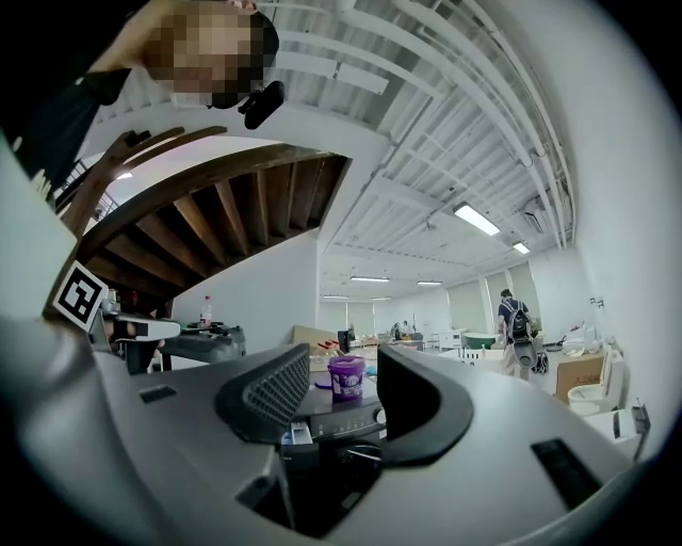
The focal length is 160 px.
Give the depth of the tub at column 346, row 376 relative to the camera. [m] It's about 0.583 m away.
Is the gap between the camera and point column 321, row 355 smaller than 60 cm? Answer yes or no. No
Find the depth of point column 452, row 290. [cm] 497.1 cm.
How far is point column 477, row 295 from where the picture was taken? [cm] 410.6 cm or so.
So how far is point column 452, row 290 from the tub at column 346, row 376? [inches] ~231.0 in
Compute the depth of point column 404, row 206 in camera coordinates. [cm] It's roughly 202.3 cm from the lens.
